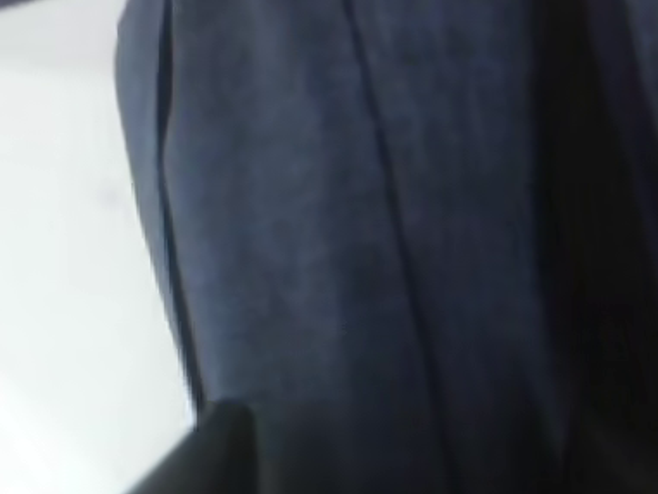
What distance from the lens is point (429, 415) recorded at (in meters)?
0.095

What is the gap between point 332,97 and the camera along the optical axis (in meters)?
0.096

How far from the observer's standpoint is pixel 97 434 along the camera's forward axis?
0.766ft

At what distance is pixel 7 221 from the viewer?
23.4cm

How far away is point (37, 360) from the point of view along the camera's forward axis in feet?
0.762

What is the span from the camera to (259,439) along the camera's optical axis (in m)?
0.109

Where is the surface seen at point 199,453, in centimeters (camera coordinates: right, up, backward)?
(-1.5, -2.4, -10.2)

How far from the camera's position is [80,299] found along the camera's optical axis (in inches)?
9.26

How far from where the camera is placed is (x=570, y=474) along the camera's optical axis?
0.365 ft

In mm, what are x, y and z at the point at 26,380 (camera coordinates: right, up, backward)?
(-79, -35, -232)

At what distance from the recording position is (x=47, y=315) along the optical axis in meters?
0.234
